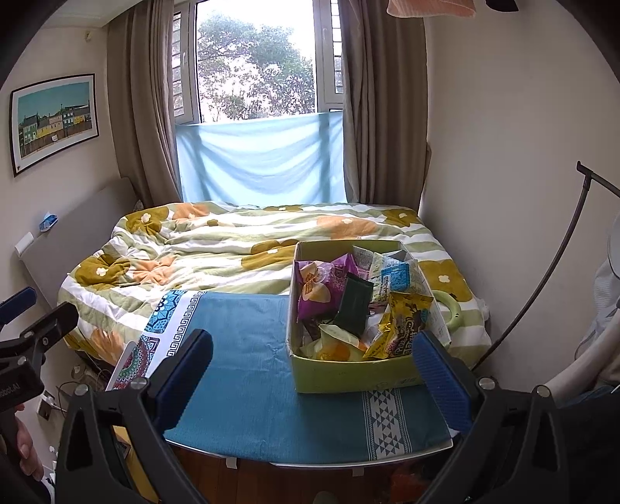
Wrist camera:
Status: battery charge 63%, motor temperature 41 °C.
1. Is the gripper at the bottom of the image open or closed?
The gripper is open.
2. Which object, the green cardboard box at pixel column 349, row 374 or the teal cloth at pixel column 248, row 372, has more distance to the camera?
Looks like the teal cloth.
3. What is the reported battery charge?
63%
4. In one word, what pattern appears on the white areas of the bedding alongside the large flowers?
Stripes
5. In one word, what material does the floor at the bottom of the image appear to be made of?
Wood
